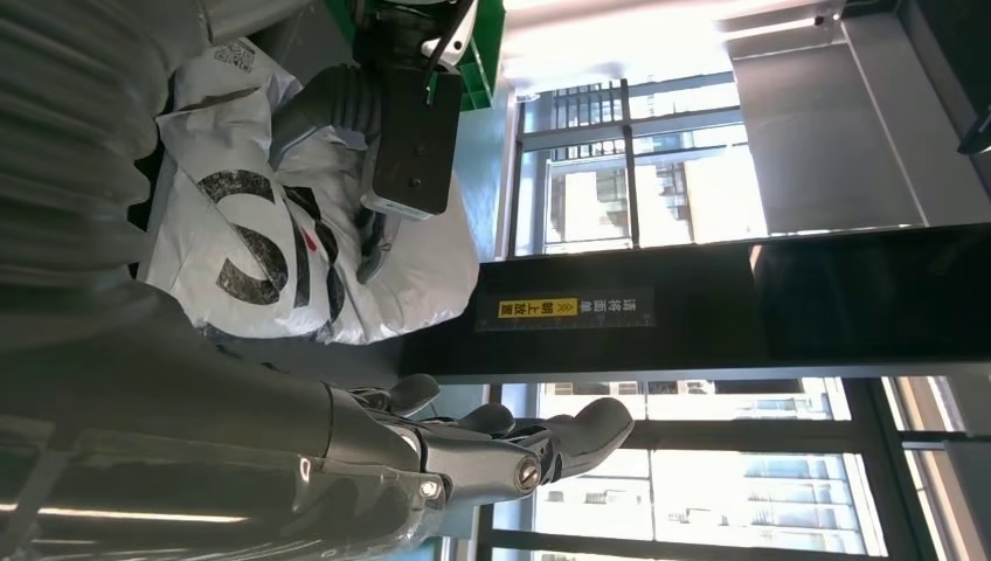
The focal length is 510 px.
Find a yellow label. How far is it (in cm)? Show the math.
Position in the image: (555, 306)
Edge pixels: (499, 310), (577, 306)
Size in the image = √((577 - 499)² + (310 - 306)²) = 78 px
Physical size ≈ 8.9 cm
Depth = focal length × physical size / size in the image = 510 × 8.9 / 78 = 58.2 cm
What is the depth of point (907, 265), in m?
0.485
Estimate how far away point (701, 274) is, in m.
0.536
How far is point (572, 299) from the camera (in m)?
0.563
